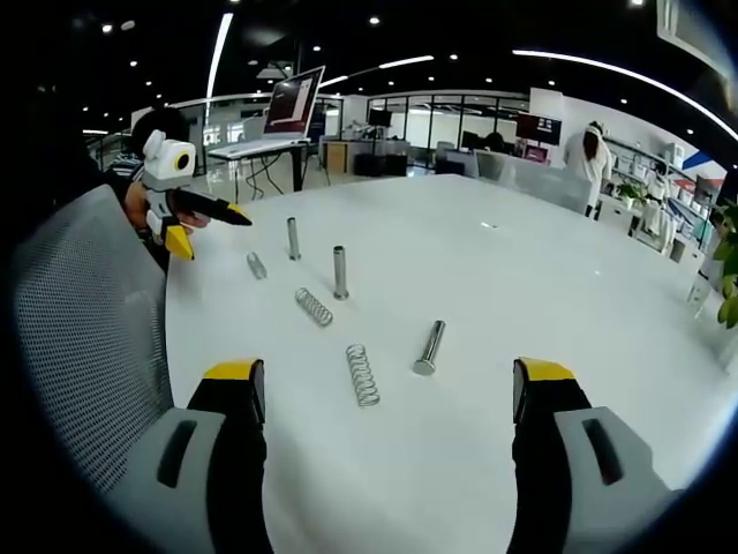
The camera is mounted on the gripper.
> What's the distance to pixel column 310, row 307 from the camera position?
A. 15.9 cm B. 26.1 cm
B. 26.1 cm
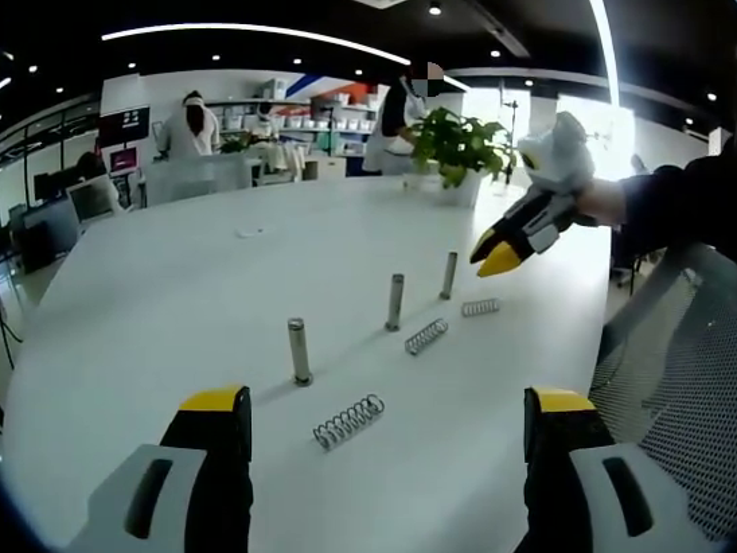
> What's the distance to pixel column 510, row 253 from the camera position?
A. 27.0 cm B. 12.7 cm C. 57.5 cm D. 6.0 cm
A. 27.0 cm
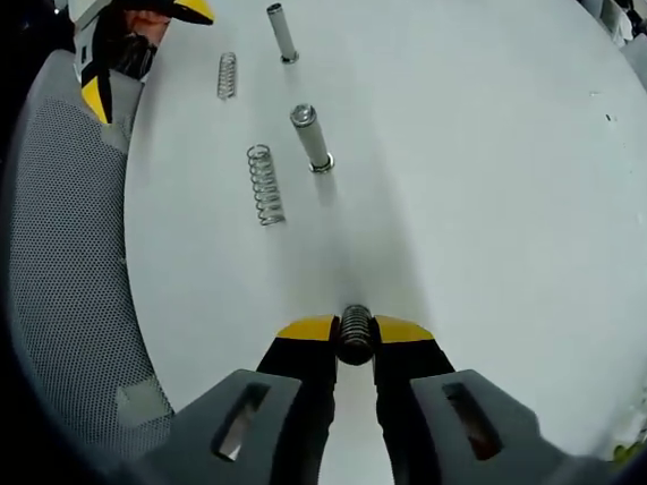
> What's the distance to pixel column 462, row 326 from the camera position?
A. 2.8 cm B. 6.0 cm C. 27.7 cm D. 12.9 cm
D. 12.9 cm
